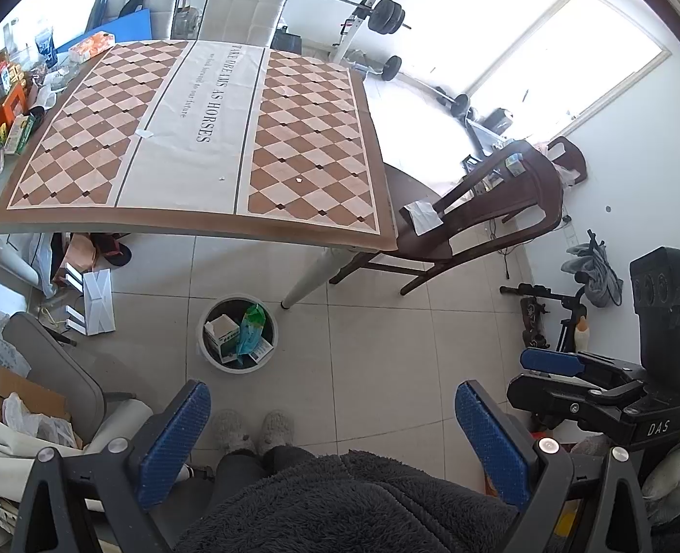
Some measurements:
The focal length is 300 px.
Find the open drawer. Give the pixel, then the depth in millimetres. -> Not in the image.
